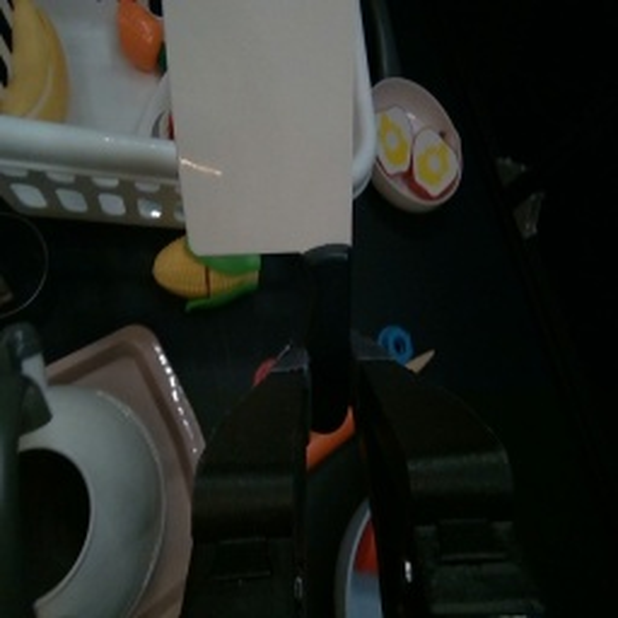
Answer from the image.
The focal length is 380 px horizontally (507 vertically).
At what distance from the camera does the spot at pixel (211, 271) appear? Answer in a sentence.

In this image, the depth of the spot at pixel (211, 271) is roughly 12 in.

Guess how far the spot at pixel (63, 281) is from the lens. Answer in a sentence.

The distance from the camera to the spot at pixel (63, 281) comes out to 12 in.

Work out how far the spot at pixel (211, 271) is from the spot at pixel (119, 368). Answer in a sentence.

As the crow flies, the spot at pixel (211, 271) to the spot at pixel (119, 368) is 4 in.

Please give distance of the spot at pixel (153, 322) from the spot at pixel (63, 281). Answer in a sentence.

distance from the spot at pixel (153, 322) to the spot at pixel (63, 281) is roughly 3 in

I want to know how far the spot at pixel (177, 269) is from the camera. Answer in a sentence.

Relative to the camera, the spot at pixel (177, 269) sits at a depth of 12 in.

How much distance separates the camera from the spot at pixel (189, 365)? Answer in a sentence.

From where the picture was taken, the spot at pixel (189, 365) is about 12 in away.

